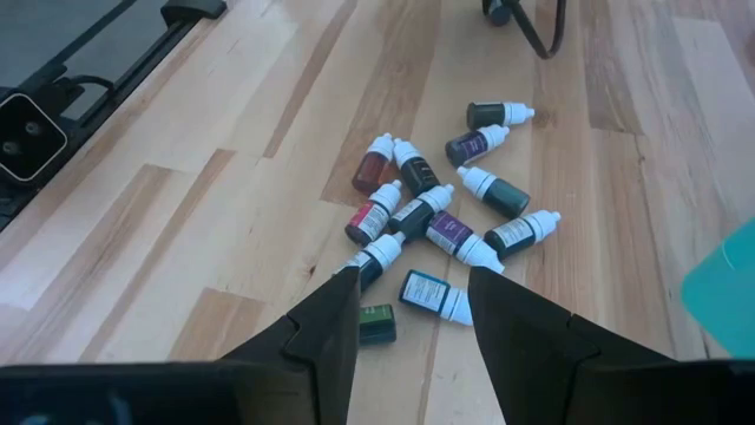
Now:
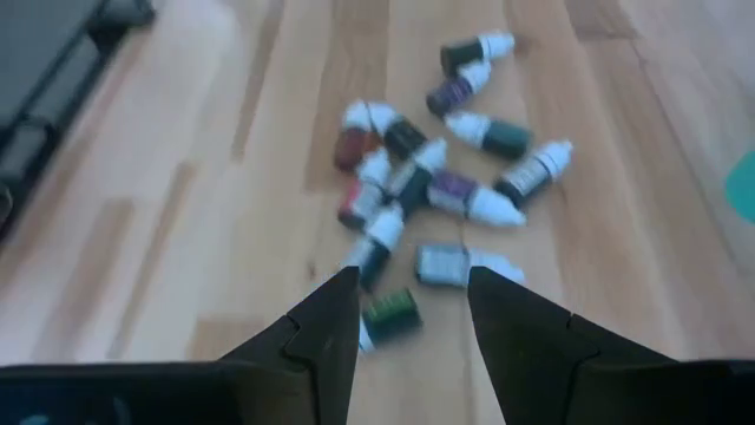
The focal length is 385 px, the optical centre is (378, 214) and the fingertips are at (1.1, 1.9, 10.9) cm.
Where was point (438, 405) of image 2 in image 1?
[393, 411]
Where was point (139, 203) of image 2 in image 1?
[174, 175]
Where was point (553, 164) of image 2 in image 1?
[540, 230]
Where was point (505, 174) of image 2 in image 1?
[496, 227]
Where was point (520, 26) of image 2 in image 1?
[543, 102]
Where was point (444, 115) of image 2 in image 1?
[457, 163]
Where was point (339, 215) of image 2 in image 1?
[346, 228]
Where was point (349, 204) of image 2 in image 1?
[357, 221]
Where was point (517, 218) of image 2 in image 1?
[497, 268]
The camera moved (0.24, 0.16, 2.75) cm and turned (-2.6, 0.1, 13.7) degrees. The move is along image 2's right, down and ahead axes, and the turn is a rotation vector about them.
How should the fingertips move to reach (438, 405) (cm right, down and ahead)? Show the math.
Match in image 1: (393, 411)
Lens distortion: small
Corrected for the turn = (393, 411) rotated by (2.6, -0.1, -13.7) degrees = (435, 381)
Disparity in y = 381 - 405 = -24 px
Pixels from centre = 381 - 214 = 167 px
Depth = (focal length * move down - pixels from centre * move ahead) / disparity = (385 * 0.16 - 167 * 2.75) / (-24) = (61.6 - 459.25) / (-24) = -397.65 / (-24) = 16.6 cm
Right of the camera = (x - centre x) * depth / focal length = (438 - 378) * 16.6 / 385 = 2.6 cm
Down from the camera = (y - centre y) * depth / focal length = (405 - 214) * 16.6 / 385 = 8.2 cm
Offset = (right, down, depth) - fingertips = (2.6, 8.2, 16.6) - (1.1, 1.9, 10.9) = (1.5, 6.3, 5.7) cm
Is that point where the fingertips would close? no
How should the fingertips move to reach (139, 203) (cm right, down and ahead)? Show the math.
Match in image 1: (174, 175)
Lens distortion: small
Corrected for the turn = (174, 175) rotated by (2.6, -0.1, -13.7) degrees = (167, 207)
Disparity in x = 167 - 139 = 28 px
Pixels from centre = 167 - 378 = -211 px
Depth = (focal length * move right - pixels from centre * move ahead) / disparity = (385 * 0.24 - (-211) * 2.75) / 28 = (92.4 - (-580.25)) / 28 = 672.65 / 28 = 24.0 cm
Right of the camera = (x - centre x) * depth / focal length = (139 - 378) * 24.0 / 385 = -14.9 cm
Down from the camera = (y - centre y) * depth / focal length = (203 - 214) * 24.0 / 385 = -0.7 cm
Offset = (right, down, depth) - fingertips = (-14.9, -0.7, 24.0) - (1.1, 1.9, 10.9) = (-16.0, -2.6, 13.1) cm
Is that point where the fingertips would close? no
